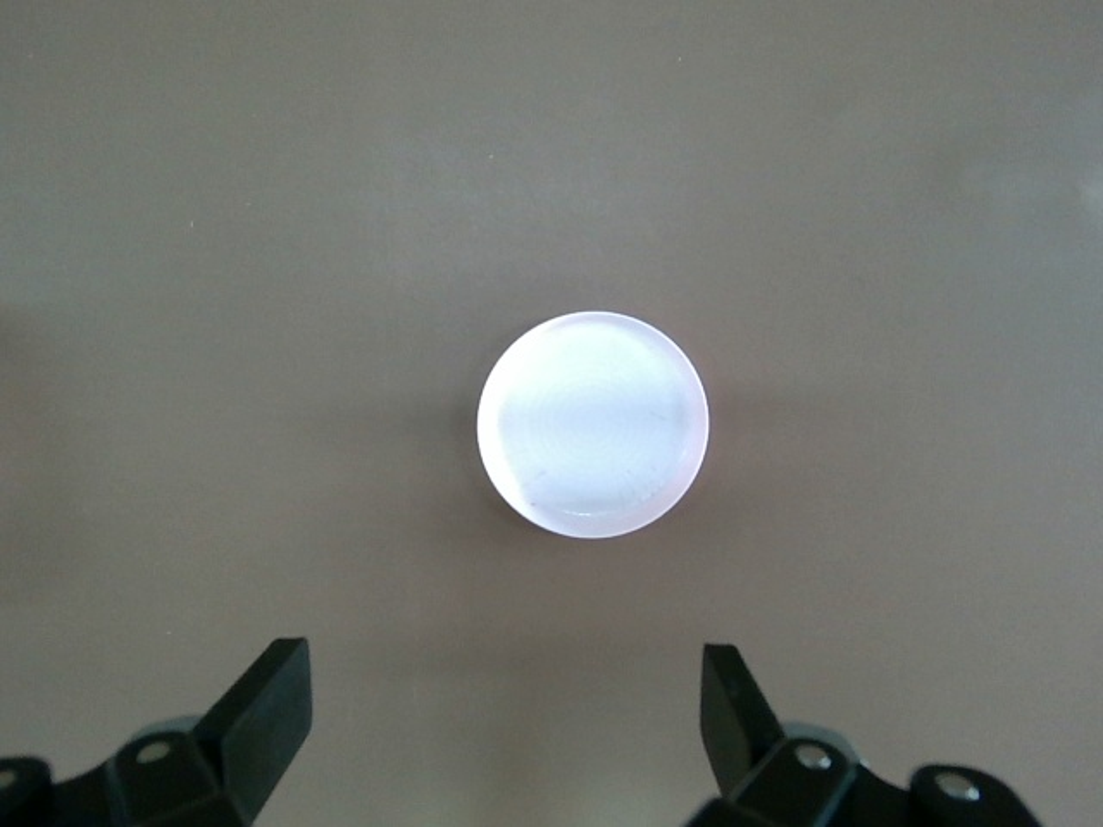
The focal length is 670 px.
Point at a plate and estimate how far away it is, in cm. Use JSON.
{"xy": [592, 405], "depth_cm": 54.5}
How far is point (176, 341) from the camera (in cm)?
53.6
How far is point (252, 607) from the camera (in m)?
0.58
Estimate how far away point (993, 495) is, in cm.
56.7
